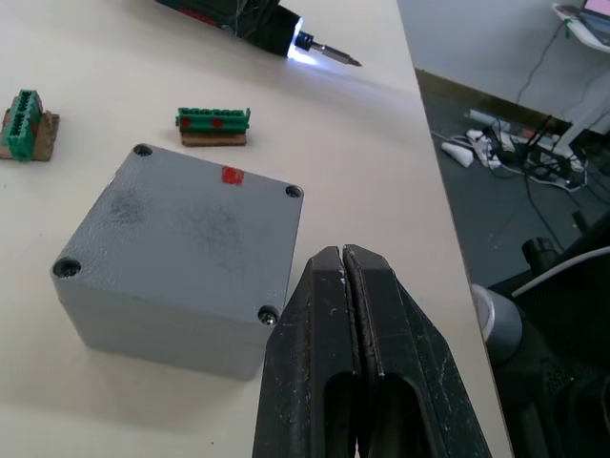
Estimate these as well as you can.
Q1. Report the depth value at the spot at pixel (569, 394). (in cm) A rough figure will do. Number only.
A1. 25

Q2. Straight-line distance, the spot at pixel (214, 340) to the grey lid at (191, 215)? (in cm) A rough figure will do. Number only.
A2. 4

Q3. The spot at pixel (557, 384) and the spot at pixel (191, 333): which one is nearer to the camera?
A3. spot at pixel (191, 333)

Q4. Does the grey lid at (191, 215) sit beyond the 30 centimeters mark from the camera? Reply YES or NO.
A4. NO

